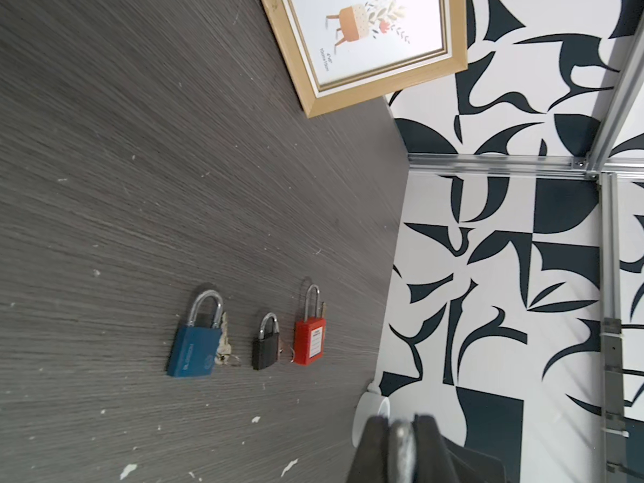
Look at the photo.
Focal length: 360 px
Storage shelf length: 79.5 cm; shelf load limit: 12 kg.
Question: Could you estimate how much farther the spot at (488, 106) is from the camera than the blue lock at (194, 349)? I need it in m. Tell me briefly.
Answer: Around 0.355 meters deeper.

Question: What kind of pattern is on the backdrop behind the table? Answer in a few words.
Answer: Abstract curved black and white shapes

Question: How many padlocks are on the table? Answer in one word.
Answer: Three

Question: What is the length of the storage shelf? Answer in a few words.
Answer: 79.5 cm

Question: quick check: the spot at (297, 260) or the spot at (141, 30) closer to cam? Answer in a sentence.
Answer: The spot at (141, 30) is nearer.

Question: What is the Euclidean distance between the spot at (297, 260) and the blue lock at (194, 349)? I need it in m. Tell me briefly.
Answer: Around 0.166 meters.

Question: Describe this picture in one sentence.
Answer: Small locks stand on a dark wood-grain surface near a framed picture, with a boldly patterned black and white backdrop behind and part of a gripper at the edge.

